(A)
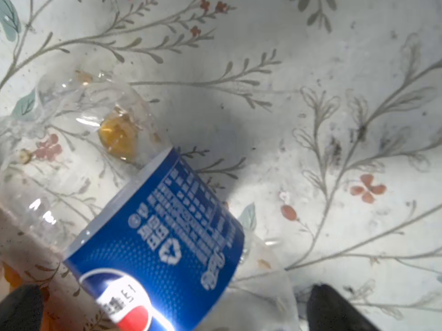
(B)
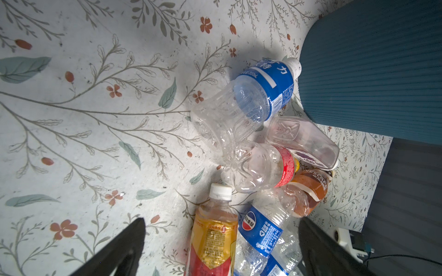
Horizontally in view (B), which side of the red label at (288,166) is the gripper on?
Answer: left
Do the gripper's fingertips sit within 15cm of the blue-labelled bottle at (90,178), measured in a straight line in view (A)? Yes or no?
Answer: yes
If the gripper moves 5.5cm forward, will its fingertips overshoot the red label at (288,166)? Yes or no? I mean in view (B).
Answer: no
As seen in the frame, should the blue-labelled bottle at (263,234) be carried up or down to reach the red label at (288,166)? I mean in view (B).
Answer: up
